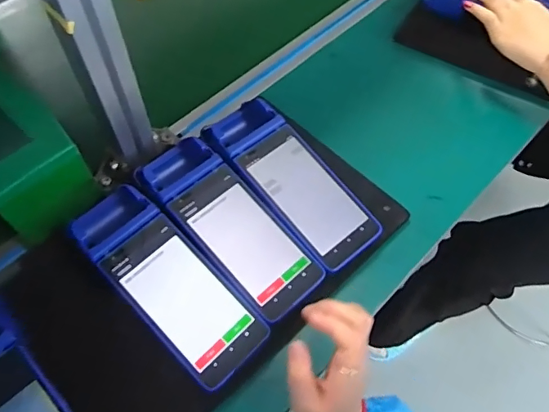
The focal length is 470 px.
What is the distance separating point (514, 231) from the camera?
79.1cm

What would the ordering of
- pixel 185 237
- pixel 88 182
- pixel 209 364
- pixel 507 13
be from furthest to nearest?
pixel 507 13 → pixel 88 182 → pixel 185 237 → pixel 209 364

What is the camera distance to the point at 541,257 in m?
0.779

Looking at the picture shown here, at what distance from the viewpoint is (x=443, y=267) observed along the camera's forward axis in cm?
83.9

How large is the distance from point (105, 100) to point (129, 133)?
0.055 metres

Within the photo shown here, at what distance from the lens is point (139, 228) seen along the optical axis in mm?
456

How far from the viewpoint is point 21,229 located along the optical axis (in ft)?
1.571

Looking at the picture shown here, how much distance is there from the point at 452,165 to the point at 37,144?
18.14 inches

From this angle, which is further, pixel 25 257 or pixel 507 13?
pixel 507 13

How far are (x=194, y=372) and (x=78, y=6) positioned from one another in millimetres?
312

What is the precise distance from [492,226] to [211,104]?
53.0cm

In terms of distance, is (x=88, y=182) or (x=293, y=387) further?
(x=88, y=182)

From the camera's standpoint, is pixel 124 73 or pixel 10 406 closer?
pixel 10 406

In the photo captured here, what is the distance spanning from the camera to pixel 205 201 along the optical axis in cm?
47.9

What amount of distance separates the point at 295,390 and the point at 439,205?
0.956 feet

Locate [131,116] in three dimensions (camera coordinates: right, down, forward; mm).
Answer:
(-145, -91, 472)

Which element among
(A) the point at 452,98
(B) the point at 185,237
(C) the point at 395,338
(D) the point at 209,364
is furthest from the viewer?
(C) the point at 395,338

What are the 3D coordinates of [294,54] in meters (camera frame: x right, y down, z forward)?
(0.028, -0.215, 0.661)

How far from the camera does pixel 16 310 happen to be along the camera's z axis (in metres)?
0.469

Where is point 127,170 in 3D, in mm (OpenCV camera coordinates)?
(-167, -40, 528)

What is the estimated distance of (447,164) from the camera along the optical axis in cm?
57.4

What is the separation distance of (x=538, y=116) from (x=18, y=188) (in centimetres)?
63.0

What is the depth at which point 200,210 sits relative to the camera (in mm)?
475
